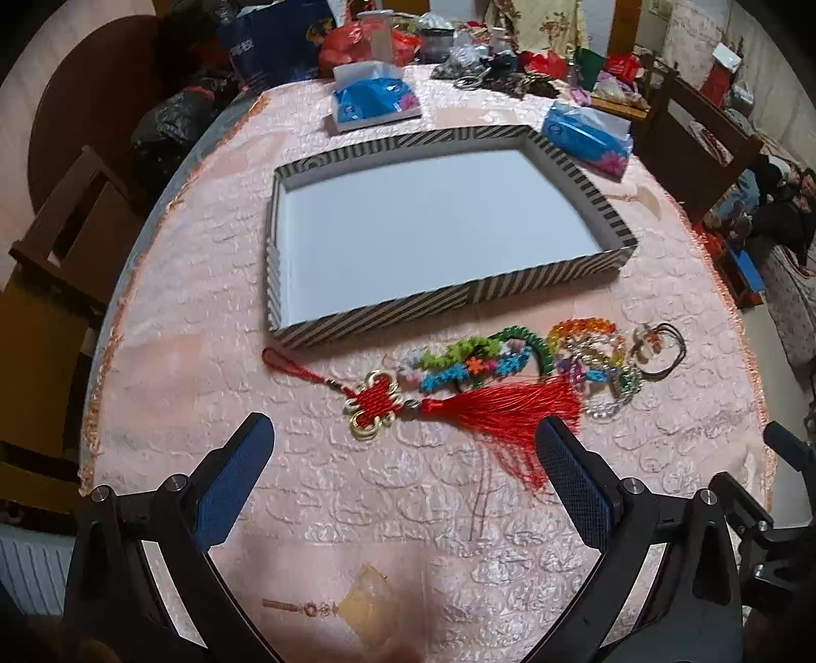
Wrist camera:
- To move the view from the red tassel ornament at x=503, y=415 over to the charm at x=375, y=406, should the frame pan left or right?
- Left
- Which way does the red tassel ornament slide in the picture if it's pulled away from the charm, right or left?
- Right
